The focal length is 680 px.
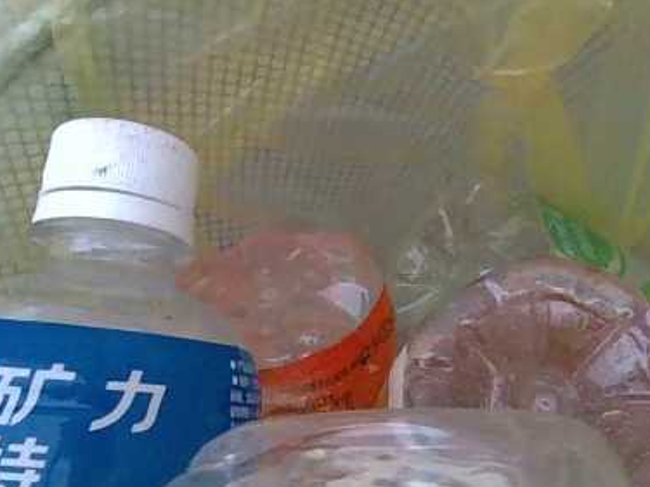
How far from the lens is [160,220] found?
0.133 m

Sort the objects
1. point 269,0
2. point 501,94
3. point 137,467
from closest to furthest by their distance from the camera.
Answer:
point 137,467
point 269,0
point 501,94

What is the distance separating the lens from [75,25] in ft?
0.410

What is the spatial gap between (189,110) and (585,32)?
0.080m

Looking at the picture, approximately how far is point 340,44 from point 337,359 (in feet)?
0.227

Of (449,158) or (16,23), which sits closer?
(16,23)

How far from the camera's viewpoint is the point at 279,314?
0.546 ft

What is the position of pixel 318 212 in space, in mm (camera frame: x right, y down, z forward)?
(-2, -8, 193)

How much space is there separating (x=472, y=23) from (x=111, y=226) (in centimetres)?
7.9

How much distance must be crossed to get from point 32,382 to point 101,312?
16mm

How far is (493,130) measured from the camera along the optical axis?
173 mm

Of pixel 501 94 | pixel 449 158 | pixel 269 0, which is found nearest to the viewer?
pixel 269 0

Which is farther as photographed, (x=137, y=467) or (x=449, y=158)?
(x=449, y=158)

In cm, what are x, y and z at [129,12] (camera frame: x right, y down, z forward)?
(-3.4, -4.0, 12.6)

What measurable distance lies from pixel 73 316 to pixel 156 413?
21 millimetres

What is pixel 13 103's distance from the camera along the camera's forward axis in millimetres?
129

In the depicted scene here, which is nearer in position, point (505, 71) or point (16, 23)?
point (16, 23)

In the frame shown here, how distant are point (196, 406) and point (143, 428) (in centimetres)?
1.1

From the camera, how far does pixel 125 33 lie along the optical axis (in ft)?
0.420

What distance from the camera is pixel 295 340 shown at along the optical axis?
159 mm

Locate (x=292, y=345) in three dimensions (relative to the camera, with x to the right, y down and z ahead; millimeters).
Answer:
(-8, 24, 159)

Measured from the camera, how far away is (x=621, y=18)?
12.1 centimetres

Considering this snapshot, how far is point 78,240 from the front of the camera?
130mm
